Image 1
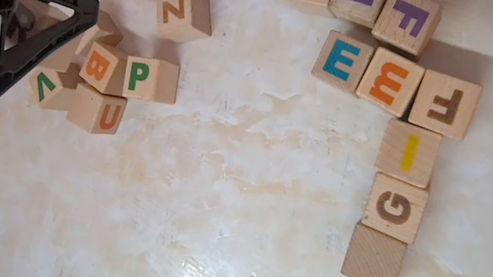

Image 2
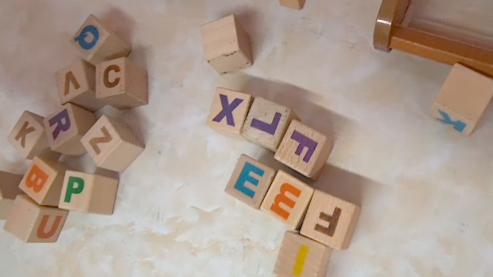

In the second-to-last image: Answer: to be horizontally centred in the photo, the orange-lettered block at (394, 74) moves left.
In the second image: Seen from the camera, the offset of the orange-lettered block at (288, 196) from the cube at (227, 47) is 1.9 inches to the right, 4.2 inches down and 1.4 inches back.
